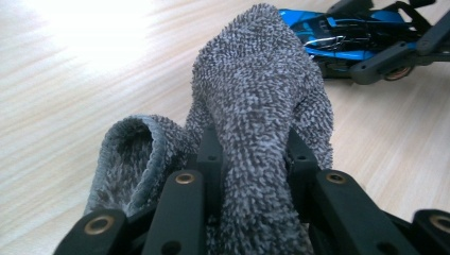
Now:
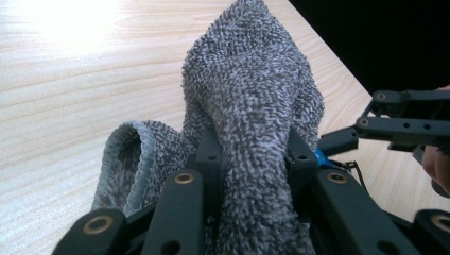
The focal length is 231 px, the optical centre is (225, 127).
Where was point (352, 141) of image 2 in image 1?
moved
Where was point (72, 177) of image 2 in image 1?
[131, 103]
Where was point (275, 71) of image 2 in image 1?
moved
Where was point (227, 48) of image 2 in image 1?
moved
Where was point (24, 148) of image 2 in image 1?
[90, 86]
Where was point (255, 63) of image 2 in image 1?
moved
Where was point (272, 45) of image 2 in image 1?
moved
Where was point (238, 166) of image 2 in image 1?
moved
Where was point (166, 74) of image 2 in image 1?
[190, 13]
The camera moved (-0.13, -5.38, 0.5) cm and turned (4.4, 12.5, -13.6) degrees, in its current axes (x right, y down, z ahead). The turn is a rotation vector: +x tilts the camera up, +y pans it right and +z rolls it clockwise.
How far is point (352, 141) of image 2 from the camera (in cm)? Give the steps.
Match in image 1: it moved, so can't triangulate
Estimated depth ≈ 15.7 cm
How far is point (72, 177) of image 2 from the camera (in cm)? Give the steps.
Match in image 1: (131, 103)
Lens distortion: small
With the camera's turn undone = (131, 103) rotated by (-4.4, -12.5, 13.6) degrees = (75, 89)
Shift in y = 89 - 177 = -88 px
Pixels from centre = 89 - 127 = -38 px
Depth = (focal length × move down - pixels from centre × move ahead) / shift = (231 × (-5.38) - (-38) × 0.5) / (-88) = (-1242.78 - (-19)) / (-88) = -1223.78 / (-88) = 13.9 cm
